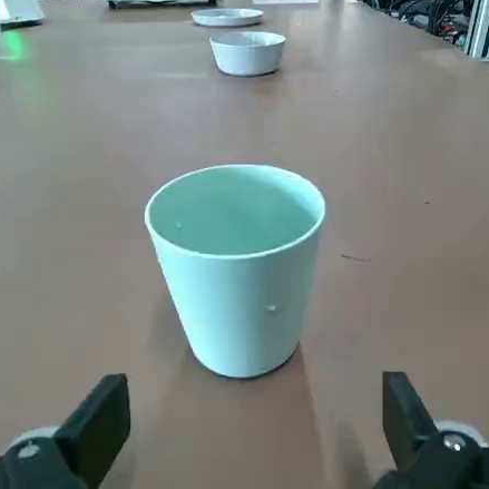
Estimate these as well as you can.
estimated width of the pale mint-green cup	0.066 meters
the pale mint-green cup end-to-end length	0.100 meters
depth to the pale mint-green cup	0.229 meters
